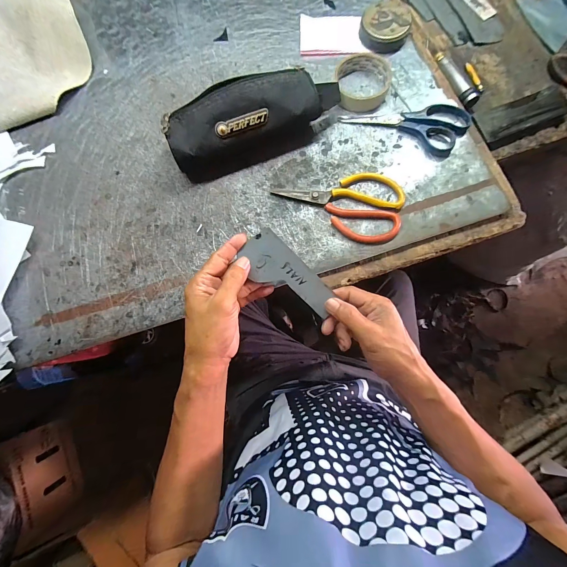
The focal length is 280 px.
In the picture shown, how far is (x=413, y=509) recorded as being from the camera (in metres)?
0.21

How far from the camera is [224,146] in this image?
383mm

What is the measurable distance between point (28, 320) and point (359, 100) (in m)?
0.57

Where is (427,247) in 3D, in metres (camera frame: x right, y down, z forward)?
(0.198, -0.050, 0.387)

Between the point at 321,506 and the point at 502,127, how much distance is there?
0.55 metres

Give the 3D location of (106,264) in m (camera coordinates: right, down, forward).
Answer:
(-0.255, -0.028, 0.404)

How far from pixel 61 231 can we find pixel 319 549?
490mm

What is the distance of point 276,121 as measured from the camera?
0.38 metres

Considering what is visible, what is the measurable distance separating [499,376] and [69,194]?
5.239 ft

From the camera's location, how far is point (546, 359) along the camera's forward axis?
48.95 inches

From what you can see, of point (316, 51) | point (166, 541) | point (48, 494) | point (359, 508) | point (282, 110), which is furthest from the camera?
point (48, 494)

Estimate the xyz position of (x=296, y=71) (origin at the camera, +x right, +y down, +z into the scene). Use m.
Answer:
(0.018, -0.285, 0.378)

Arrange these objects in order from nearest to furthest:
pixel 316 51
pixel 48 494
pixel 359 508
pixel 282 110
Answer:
pixel 359 508 < pixel 282 110 < pixel 316 51 < pixel 48 494

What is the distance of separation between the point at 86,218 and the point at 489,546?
557 millimetres

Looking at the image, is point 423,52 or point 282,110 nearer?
point 282,110

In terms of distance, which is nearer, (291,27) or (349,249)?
(349,249)

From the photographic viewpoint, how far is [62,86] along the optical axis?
1.478ft

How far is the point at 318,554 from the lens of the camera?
0.18 metres

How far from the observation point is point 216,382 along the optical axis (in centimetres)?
30.2

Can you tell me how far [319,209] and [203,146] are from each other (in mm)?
179

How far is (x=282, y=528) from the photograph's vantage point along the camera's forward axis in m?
0.21

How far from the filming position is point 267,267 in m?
0.32
